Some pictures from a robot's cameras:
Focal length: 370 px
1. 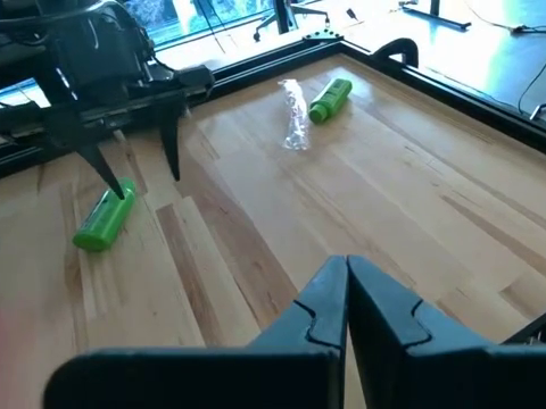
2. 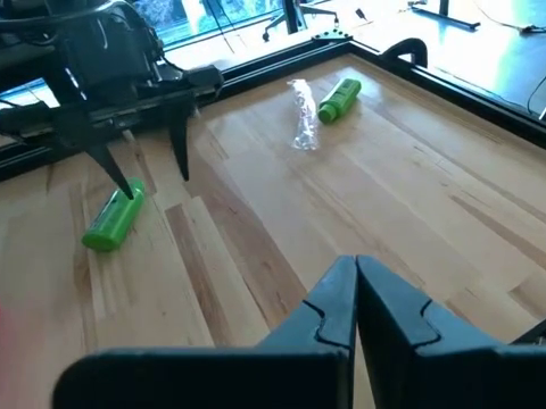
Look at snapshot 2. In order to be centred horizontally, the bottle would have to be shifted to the right.
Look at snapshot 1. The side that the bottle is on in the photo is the left.
